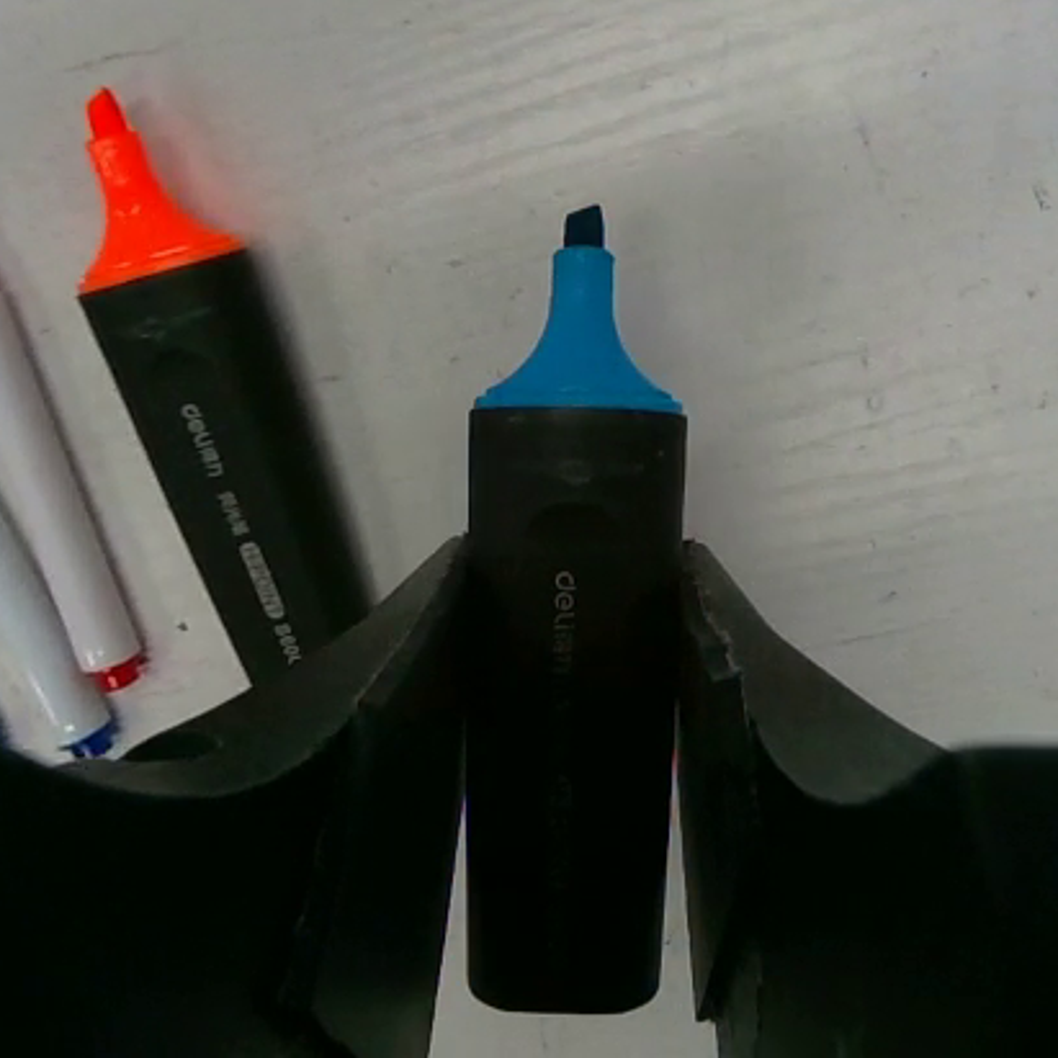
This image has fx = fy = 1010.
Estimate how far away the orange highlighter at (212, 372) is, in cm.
15.4
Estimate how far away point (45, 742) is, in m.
0.189
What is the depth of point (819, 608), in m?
0.176
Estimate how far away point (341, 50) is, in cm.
15.5
